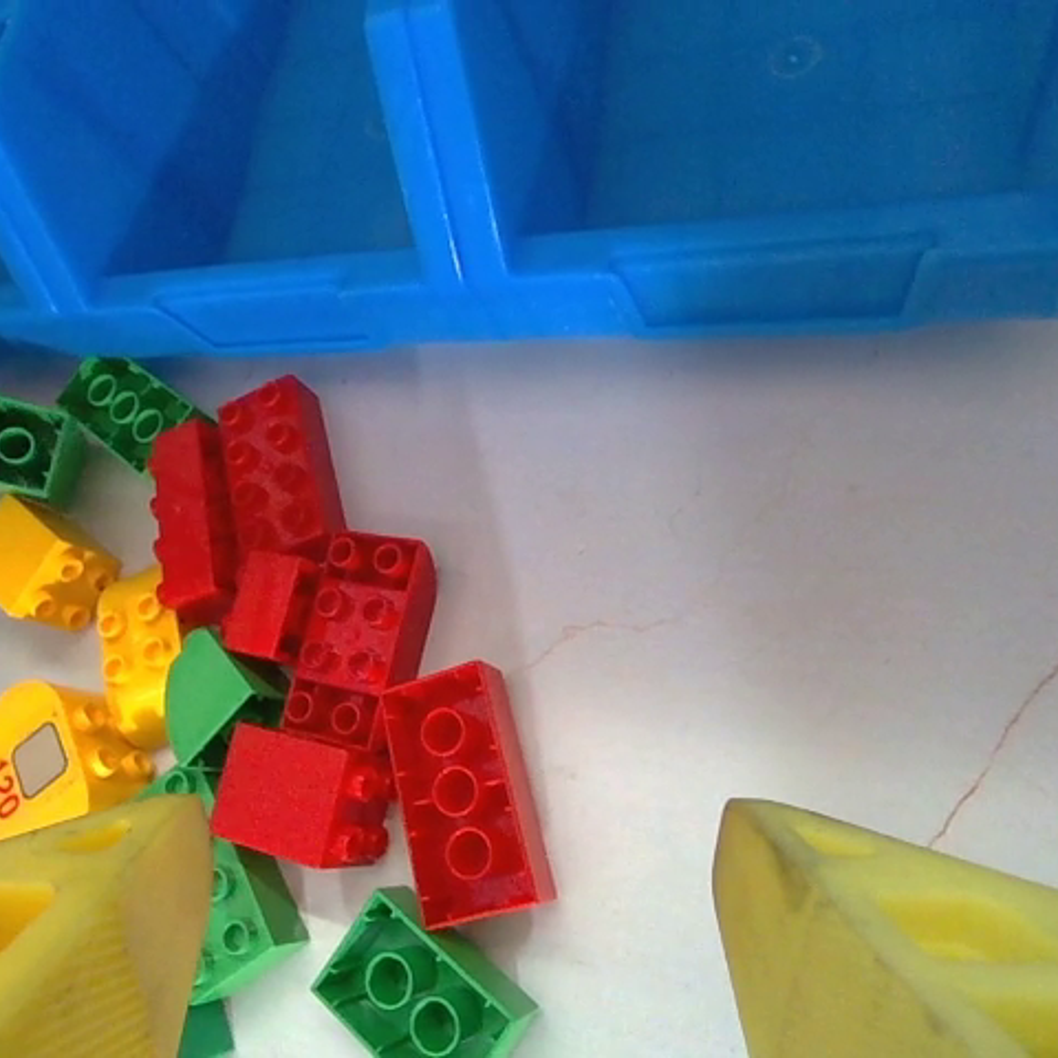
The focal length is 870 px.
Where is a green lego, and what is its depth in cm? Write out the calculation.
Position in the image: (115, 397)
Opposite edges: (100, 439), (154, 375)
Size in the image = sqrt((154 - 100)^2 + (439 - 375)^2) = 84 px
Physical size: about 3.1 cm
Distance = focal length * physical size / size in the image = 870 * 3.1 / 84 = 32.1 cm
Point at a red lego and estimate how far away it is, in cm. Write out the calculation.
Position in the image: (452, 743)
Opposite edges: (433, 676), (491, 914)
Size in the image = sqrt((491 - 433)^2 + (914 - 676)^2) = 245 px
Physical size: about 6.3 cm
Distance = focal length * physical size / size in the image = 870 * 6.3 / 245 = 22.4 cm
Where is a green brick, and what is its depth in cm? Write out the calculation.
Position in the image: (23, 450)
Opposite edges: (13, 493), (35, 405)
Size in the image = sqrt((35 - 13)^2 + (493 - 405)^2) = 91 px
Physical size: about 3.4 cm
Distance = focal length * physical size / size in the image = 870 * 3.4 / 91 = 32.5 cm
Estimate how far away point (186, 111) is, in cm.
32.8
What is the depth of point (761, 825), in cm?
8.2
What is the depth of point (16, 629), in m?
0.337
